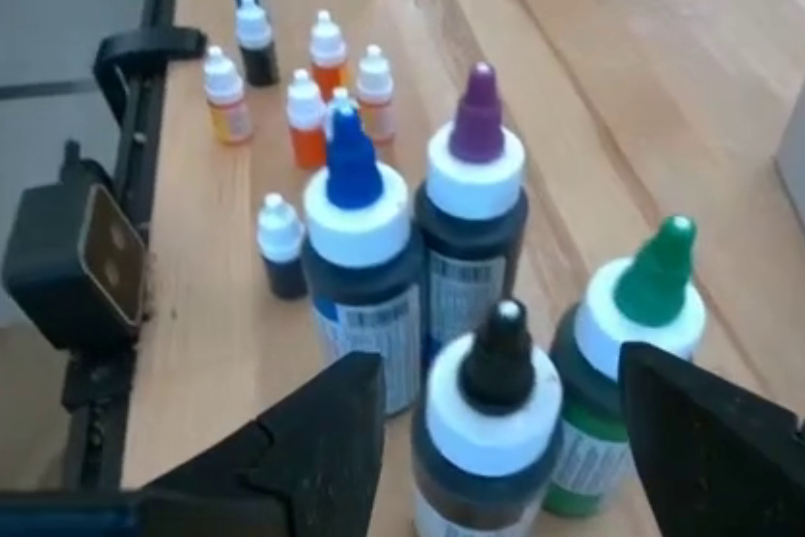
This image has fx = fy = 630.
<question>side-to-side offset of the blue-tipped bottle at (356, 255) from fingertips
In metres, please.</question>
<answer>left: 0.033 metres</answer>
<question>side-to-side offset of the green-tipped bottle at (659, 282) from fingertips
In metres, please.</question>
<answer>right: 0.035 metres</answer>
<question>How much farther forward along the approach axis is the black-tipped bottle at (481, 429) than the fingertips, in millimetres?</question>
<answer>5 millimetres</answer>
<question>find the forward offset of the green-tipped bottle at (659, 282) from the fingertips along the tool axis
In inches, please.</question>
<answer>1.0 inches</answer>
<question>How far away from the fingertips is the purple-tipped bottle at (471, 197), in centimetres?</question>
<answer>7.0 centimetres</answer>
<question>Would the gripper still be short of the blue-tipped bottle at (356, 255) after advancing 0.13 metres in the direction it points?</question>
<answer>nope</answer>
